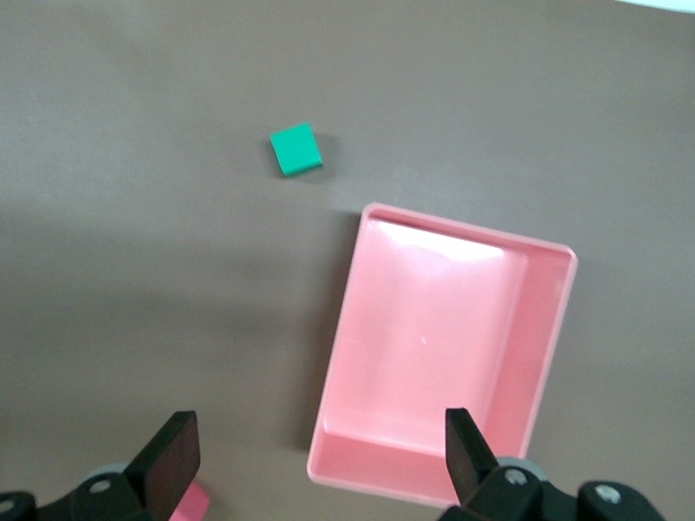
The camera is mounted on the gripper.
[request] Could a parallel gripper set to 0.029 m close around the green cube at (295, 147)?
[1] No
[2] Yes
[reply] 1
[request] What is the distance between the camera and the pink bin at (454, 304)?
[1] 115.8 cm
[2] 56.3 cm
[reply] 2
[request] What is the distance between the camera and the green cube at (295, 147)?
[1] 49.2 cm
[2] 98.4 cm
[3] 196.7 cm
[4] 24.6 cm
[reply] 1
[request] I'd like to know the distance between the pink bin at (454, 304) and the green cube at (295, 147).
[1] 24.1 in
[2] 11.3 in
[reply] 2
